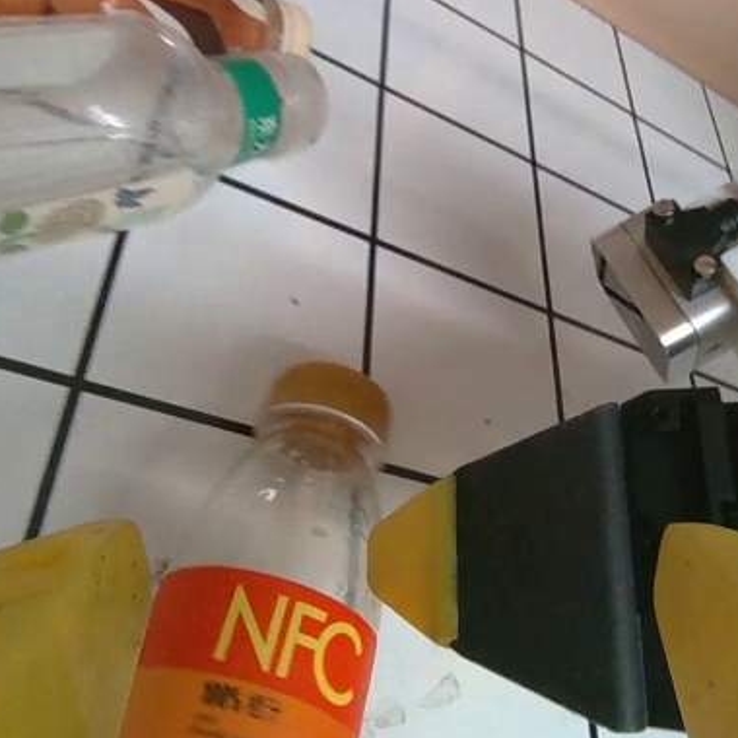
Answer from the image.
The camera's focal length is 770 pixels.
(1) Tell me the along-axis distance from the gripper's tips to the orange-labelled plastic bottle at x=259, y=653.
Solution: 4.0 cm
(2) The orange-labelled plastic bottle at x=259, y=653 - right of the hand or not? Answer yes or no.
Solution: no
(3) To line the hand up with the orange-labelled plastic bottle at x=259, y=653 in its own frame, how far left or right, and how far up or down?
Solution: left: 2.9 cm; down: 6.9 cm
